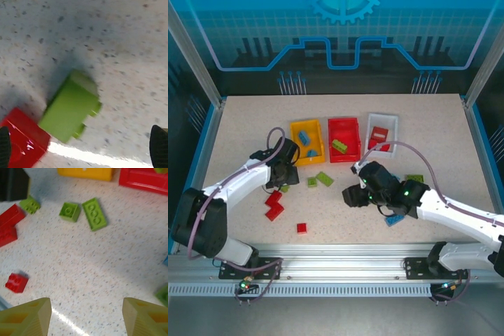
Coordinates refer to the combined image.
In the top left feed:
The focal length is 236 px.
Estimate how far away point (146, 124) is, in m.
0.157
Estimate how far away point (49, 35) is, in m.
0.152
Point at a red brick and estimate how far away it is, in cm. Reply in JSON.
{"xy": [21, 141], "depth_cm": 13.5}
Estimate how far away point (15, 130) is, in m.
0.134
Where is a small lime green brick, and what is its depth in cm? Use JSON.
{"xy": [70, 107], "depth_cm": 12.4}
